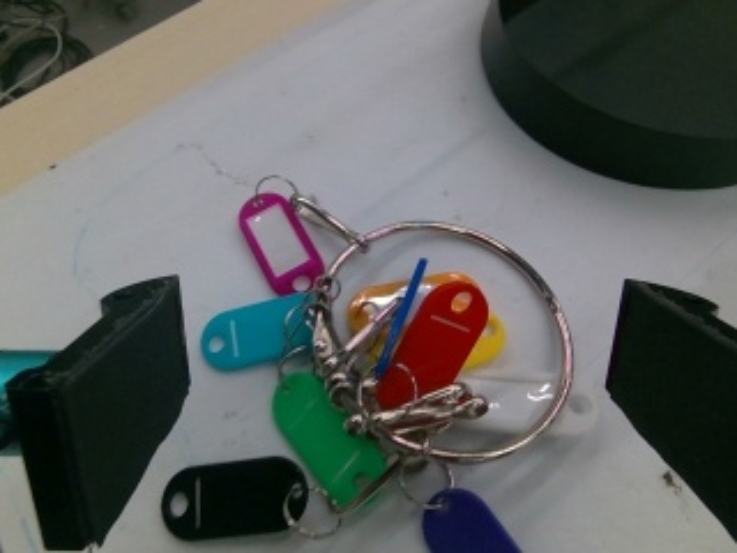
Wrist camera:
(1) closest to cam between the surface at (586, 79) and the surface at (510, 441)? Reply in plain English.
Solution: The surface at (510, 441) is closest.
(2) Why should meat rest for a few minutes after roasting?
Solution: Resting helps the meat hold on to its juices when it is cut.
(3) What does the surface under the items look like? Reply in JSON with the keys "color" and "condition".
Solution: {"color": "white", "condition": "marked with a few smudges and faint lines"}
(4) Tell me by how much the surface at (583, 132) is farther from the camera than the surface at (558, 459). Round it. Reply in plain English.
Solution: I'd say 3 centimetres.
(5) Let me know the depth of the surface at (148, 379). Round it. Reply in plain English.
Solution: 8 centimetres, roughly.
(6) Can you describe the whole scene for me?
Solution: A large metal ring holding plastic key tags in many colors lies on a whitish surface, between two dark gripper fingers. A black round object is at the top right, and some cables can be seen past a light tan edge at the top left.
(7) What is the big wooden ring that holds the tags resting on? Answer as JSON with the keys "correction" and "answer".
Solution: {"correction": "The big ring is shiny metal, not wooden.", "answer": "It is resting on a whitish surface."}
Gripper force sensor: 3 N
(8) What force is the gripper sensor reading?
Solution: The gripper force sensor reads 3 N.
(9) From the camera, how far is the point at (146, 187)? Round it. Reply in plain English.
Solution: Roughly 21 centimetres from the viewpoint.
